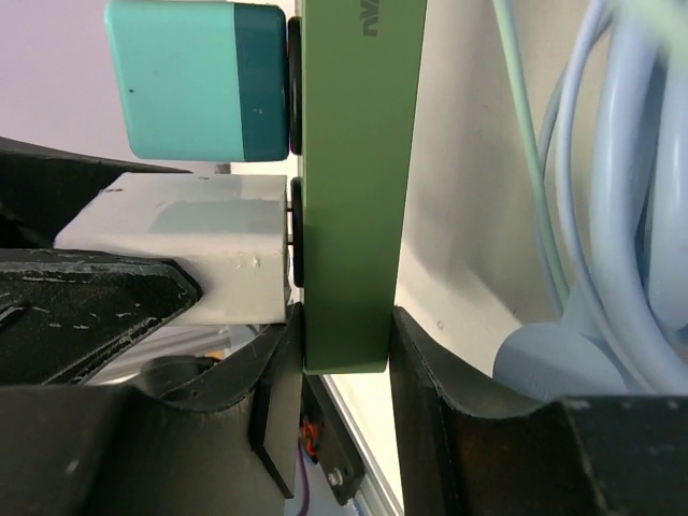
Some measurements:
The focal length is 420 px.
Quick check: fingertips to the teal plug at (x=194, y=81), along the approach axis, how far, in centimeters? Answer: About 2.5 centimetres.
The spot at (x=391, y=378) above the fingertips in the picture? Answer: No.
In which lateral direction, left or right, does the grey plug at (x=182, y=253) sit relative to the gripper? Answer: Left.
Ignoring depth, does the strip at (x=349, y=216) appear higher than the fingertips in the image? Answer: Yes.
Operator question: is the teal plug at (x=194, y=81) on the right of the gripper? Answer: No.
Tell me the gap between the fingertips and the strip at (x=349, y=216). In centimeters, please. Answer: About 4.4 centimetres.
